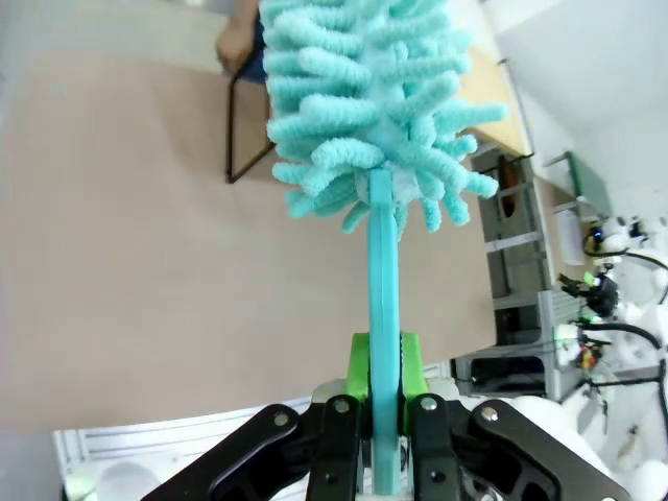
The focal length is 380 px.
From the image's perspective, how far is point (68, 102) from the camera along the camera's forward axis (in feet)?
1.517

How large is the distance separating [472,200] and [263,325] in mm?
773

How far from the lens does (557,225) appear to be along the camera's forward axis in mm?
1814

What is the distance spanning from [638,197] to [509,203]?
1.274m

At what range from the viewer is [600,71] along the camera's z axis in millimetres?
2157

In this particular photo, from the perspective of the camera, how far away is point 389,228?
5.00 inches

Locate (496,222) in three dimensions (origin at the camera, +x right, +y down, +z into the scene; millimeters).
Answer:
(1426, -294, 3133)

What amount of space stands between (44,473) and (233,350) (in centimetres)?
45.5

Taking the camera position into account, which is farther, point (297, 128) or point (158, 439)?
point (158, 439)

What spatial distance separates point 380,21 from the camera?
12.3cm

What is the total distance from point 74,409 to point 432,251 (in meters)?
0.832

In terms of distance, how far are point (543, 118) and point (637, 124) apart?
153.0 cm

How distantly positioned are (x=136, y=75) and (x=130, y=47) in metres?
0.071

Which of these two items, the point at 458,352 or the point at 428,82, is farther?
the point at 458,352

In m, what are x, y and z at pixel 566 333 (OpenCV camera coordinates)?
(1.232, 0.412, 1.728)

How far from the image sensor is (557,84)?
8.011ft

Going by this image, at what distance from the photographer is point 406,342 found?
133 mm

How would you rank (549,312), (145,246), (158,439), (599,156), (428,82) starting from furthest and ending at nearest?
(599,156), (549,312), (158,439), (145,246), (428,82)

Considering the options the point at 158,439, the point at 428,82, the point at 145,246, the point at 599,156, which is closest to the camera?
the point at 428,82

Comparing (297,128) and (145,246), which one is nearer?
(297,128)

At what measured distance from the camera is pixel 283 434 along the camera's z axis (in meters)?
0.096

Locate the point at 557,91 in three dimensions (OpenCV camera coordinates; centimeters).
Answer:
(184.0, -135.9, 253.7)

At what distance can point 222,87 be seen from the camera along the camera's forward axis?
0.645m
